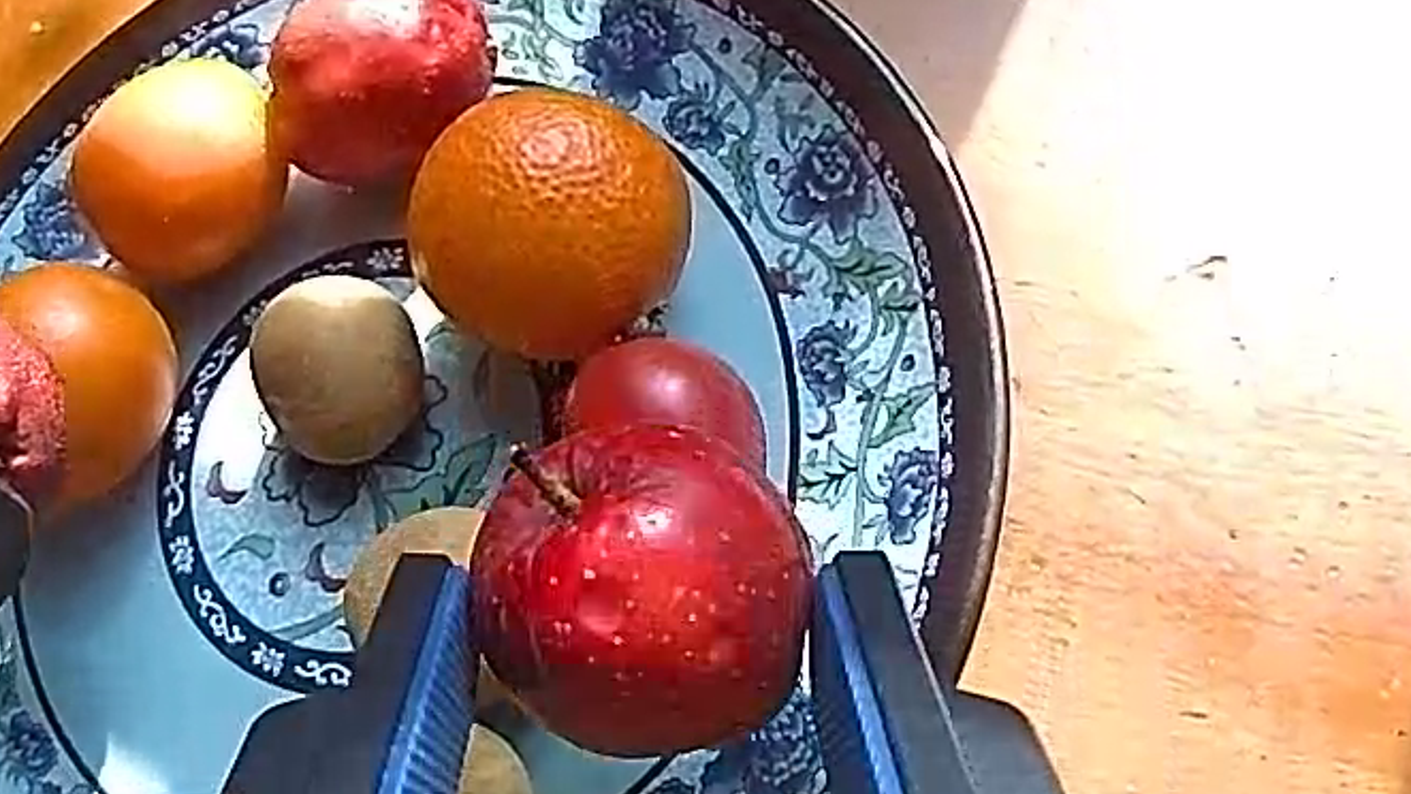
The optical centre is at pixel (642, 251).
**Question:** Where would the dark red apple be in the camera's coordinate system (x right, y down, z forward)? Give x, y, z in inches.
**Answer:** 0.0, 1.1, 4.3

